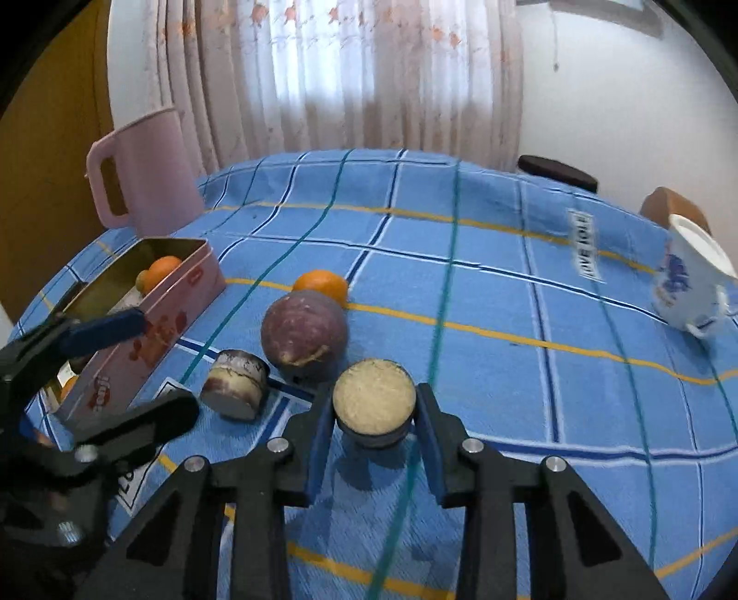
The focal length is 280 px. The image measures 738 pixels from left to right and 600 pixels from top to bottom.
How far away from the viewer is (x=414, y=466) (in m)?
0.12

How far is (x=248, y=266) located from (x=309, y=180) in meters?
0.18

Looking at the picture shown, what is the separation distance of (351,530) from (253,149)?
117.1 cm

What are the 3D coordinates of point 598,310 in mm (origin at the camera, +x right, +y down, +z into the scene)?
(198, -6, 190)

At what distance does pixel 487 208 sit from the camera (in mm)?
284

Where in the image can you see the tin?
(138, 341)

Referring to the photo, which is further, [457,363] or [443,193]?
[443,193]

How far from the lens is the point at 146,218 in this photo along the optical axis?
13.05 inches

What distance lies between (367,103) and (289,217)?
3.731 feet

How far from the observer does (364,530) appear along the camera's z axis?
0.10 meters

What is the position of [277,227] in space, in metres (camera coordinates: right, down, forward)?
(-0.115, -0.110, 0.320)

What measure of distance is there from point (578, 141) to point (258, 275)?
2475mm

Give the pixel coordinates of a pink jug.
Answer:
(147, 166)

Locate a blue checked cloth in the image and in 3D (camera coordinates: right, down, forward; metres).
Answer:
(507, 277), at (0.118, -0.035, 0.225)

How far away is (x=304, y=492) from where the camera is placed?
64 millimetres

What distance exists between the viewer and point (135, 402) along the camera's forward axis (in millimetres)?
146

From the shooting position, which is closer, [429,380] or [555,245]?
[429,380]

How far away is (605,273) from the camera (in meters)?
0.23

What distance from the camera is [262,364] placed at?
14.6 cm

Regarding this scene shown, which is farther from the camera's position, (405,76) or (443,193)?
(405,76)
